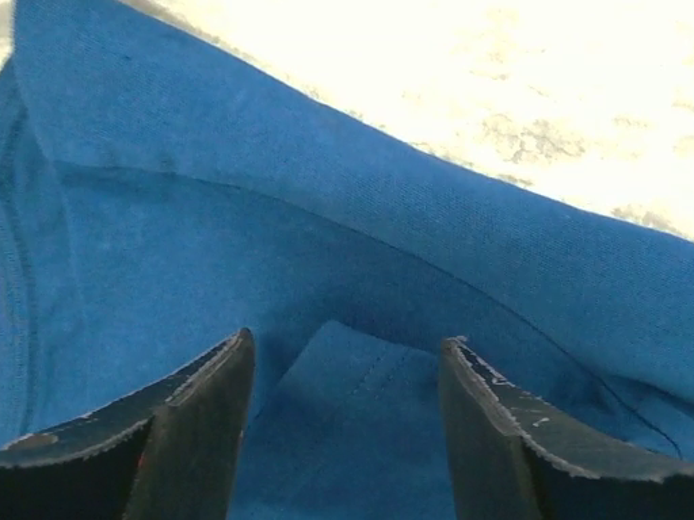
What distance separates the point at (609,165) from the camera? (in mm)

177 millimeters

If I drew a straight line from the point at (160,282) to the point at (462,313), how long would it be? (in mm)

93 millimeters

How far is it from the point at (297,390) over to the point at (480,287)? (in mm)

62 millimeters

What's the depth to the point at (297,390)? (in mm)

156 millimeters

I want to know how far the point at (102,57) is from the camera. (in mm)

147 millimeters

